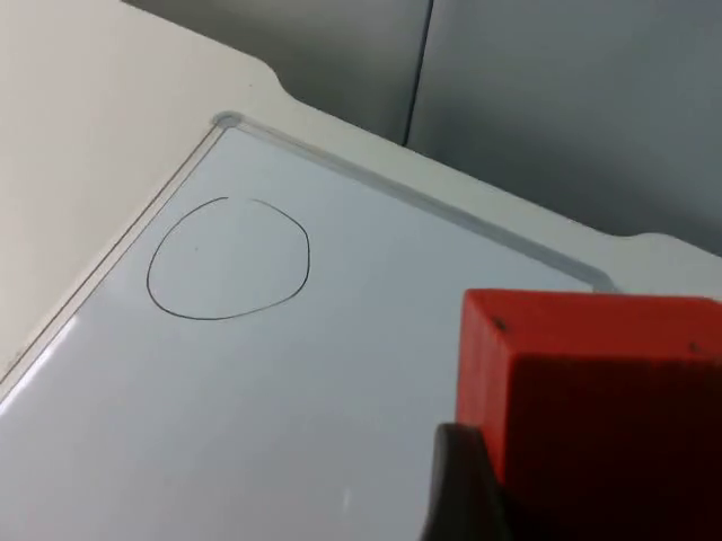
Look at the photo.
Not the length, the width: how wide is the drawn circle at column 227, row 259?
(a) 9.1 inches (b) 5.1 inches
b
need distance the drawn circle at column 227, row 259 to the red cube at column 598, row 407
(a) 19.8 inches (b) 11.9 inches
a
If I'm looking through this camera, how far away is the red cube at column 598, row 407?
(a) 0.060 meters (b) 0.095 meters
b
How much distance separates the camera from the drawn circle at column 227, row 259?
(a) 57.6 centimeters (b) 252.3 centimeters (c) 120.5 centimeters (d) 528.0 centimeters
a
